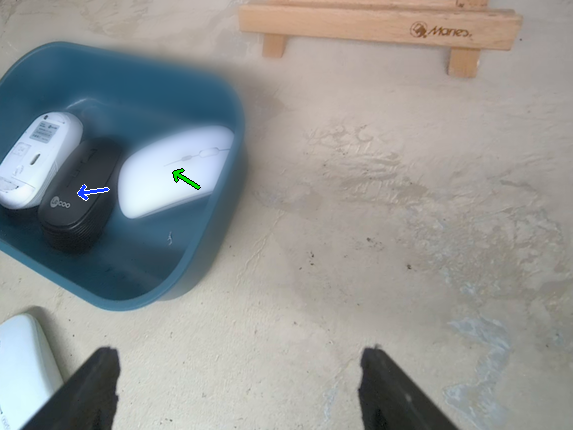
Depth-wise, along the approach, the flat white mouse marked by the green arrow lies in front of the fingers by 7.1 inches.
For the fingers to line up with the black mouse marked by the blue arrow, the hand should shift 5.3 inches to the left.
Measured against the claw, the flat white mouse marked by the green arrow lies left.
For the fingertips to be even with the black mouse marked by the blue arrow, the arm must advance 7.3 inches.
